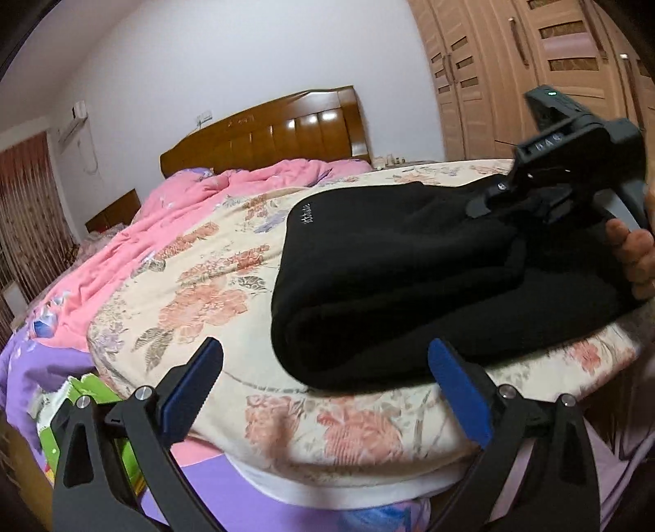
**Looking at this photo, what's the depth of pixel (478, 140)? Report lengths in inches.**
Approximately 42.2 in.

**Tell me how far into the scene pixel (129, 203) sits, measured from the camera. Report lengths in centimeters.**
I'd estimate 215.9 cm.

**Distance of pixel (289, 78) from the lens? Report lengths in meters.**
Its depth is about 1.496 m.

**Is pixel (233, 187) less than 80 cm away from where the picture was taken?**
No

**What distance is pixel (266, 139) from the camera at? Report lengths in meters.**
Roughly 1.646 m.

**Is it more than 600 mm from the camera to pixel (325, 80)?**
Yes

